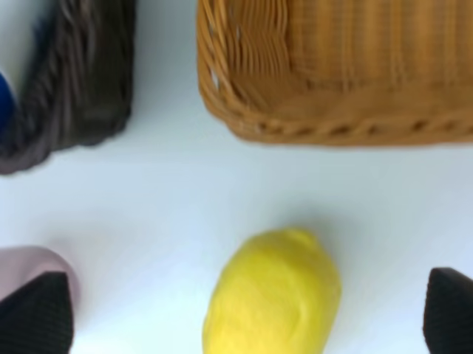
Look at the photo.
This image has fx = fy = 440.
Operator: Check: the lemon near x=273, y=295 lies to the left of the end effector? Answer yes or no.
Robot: No
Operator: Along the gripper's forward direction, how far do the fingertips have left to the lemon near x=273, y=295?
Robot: About 5.5 cm
